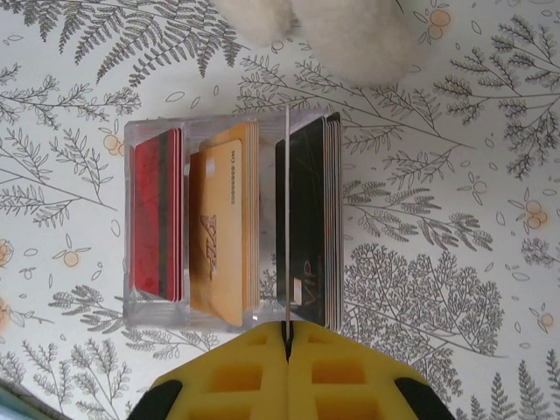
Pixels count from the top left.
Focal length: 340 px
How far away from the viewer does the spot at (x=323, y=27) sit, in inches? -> The camera is 6.6 inches from the spot at (x=323, y=27).
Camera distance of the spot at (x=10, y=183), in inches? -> It's roughly 8.4 inches from the lens.
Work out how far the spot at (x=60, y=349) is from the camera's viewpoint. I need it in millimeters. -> Its depth is about 210 millimeters.
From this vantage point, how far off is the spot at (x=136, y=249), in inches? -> Close to 7.8 inches.
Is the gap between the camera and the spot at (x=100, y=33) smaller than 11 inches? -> Yep
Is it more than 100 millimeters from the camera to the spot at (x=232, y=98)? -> Yep
